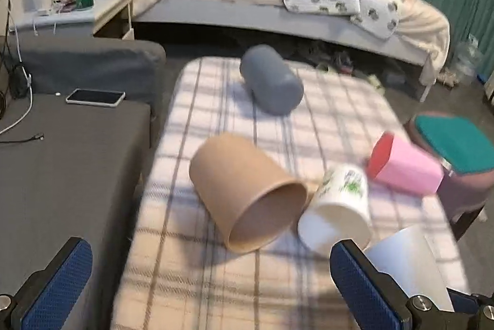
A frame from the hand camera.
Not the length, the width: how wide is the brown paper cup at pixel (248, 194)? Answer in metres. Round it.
about 0.07 metres

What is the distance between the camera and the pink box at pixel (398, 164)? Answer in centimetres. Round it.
about 30 centimetres

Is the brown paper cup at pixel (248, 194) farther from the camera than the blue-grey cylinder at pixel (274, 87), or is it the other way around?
the blue-grey cylinder

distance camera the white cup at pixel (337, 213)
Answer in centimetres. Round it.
about 24 centimetres

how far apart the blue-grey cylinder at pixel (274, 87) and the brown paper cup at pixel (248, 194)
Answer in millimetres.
about 221 millimetres

